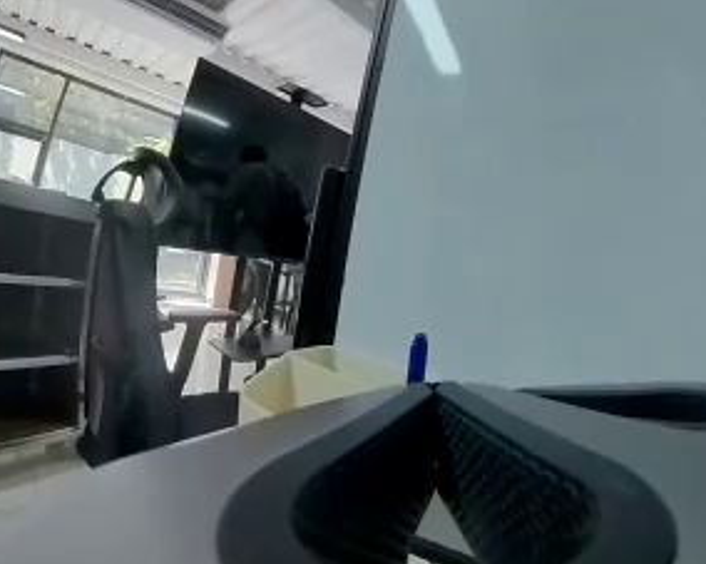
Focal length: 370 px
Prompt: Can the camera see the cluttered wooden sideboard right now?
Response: No.

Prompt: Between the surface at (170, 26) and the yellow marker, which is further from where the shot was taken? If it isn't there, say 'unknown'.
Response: unknown

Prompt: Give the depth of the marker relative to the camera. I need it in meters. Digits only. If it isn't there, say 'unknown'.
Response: 0.24

